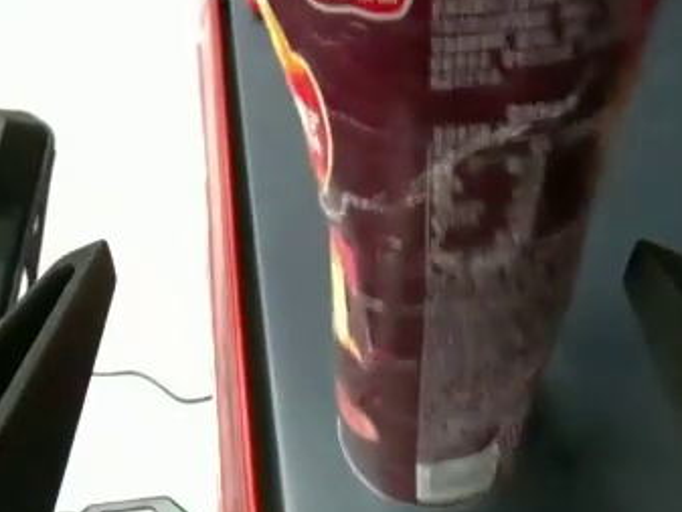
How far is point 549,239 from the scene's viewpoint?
116 millimetres

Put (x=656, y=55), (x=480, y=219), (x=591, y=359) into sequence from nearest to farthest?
1. (x=480, y=219)
2. (x=591, y=359)
3. (x=656, y=55)

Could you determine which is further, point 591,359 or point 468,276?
point 591,359

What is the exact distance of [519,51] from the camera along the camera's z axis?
8.3cm

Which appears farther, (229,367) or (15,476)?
(229,367)

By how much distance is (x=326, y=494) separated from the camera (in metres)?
0.235

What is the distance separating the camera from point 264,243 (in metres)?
0.303

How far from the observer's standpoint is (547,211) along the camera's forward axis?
10.8 centimetres

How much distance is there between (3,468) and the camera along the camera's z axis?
80 mm

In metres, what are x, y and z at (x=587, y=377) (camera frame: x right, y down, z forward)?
(0.092, 0.045, 0.248)

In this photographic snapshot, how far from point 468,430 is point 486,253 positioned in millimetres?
74

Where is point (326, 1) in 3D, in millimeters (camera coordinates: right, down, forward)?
(-2, -31, 82)

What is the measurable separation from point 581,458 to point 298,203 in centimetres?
16.5

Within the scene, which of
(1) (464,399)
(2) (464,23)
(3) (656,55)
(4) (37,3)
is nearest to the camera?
(2) (464,23)

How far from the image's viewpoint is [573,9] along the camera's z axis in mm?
80

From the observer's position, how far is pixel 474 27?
3.17 inches

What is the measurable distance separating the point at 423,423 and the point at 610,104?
3.81 inches

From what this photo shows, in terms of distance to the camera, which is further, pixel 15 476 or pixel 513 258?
pixel 513 258

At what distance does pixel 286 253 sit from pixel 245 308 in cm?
3.1

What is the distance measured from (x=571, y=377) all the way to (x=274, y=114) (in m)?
0.206

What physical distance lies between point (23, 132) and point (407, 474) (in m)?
0.446

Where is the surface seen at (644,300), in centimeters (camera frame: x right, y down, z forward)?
(5.3, 0.8, 11.8)

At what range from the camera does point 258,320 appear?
28.1 cm
